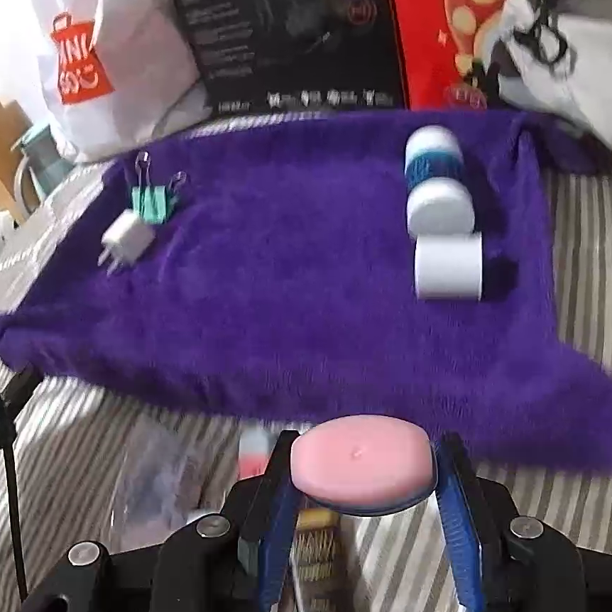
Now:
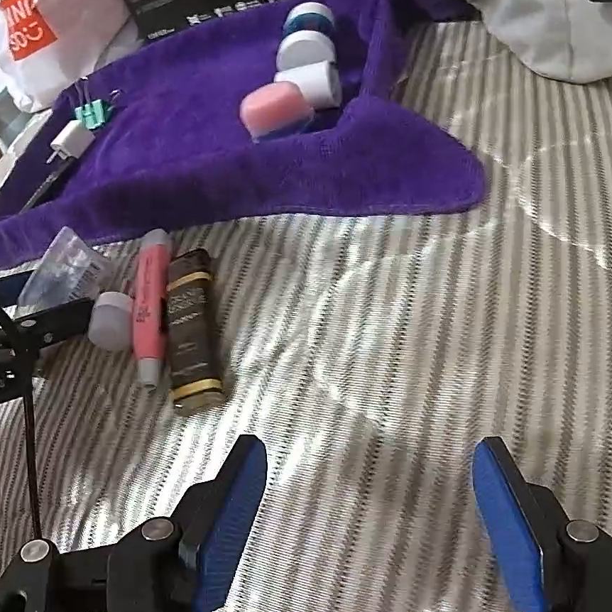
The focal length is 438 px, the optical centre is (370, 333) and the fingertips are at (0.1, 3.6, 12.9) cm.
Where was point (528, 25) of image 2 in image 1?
out of view
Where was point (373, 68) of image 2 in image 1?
[530, 262]
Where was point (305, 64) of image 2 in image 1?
[448, 234]
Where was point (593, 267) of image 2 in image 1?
out of view
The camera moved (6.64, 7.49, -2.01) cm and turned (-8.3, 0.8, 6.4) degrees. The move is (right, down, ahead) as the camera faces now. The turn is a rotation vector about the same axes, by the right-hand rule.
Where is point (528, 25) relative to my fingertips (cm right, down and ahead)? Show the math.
In image 1: out of view, so can't triangulate
Depth: about 19.0 cm
Right of the camera: about 8.9 cm
Down from the camera: about -17.3 cm
From the fingertips = (right, down, depth) - fingertips = (8.9, -17.3, 19.0) - (0.1, 3.6, 12.9) = (8.8, -20.9, 6.1) cm
Would the fingertips close on that exact spot? no
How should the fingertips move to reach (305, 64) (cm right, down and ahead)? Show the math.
In image 1: (448, 234)
Lens distortion: too large to triangulate
Depth: about 23.3 cm
Right of the camera: about -4.0 cm
Down from the camera: about -16.7 cm
From the fingertips = (right, down, depth) - fingertips = (-4.0, -16.7, 23.3) - (0.1, 3.6, 12.9) = (-4.1, -20.3, 10.4) cm
Would the fingertips close on that exact spot? no
